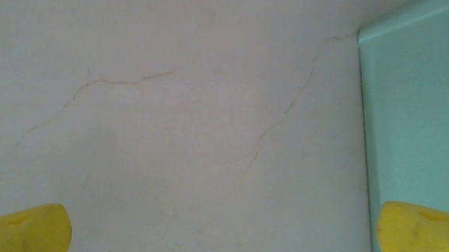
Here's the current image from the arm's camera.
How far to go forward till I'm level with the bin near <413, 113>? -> 176mm.
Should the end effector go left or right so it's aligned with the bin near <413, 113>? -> Right.
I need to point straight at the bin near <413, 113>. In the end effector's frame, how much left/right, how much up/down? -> Right: 173mm, down: 55mm.
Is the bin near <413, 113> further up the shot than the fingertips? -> Yes.
